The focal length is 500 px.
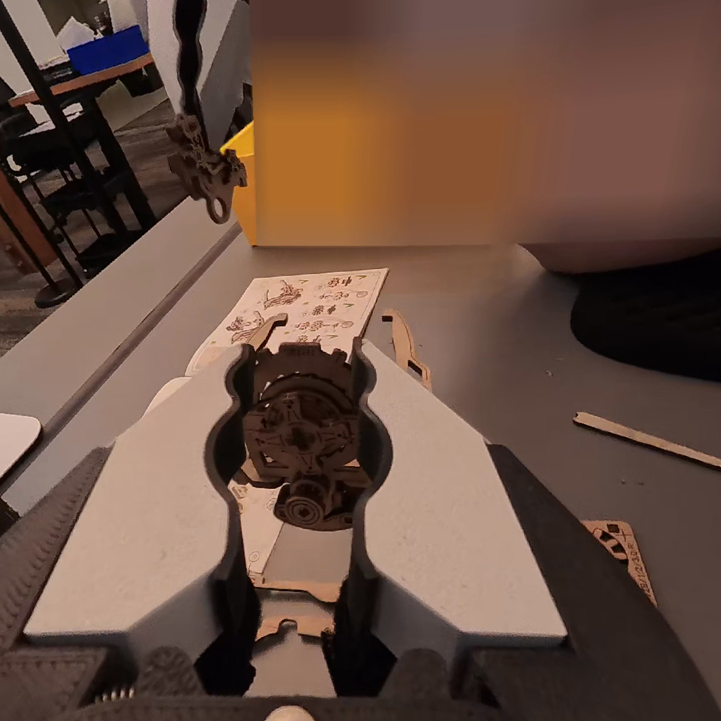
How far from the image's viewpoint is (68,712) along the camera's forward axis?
5.0cm

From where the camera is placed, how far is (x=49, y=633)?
5.7 cm

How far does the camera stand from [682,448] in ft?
0.864

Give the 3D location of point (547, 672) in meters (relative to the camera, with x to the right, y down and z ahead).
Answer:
(0.022, 0.037, 0.060)

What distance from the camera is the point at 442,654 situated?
2.49 inches

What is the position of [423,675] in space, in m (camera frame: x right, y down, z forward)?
(0.007, 0.037, 0.057)

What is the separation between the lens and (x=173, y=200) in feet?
10.239

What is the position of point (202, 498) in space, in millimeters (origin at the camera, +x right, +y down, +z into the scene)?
(-27, 23, 79)

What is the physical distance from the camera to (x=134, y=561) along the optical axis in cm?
6.8

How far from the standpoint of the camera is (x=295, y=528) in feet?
0.877

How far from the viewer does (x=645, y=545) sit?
23.2 cm

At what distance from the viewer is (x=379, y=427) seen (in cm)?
10.0
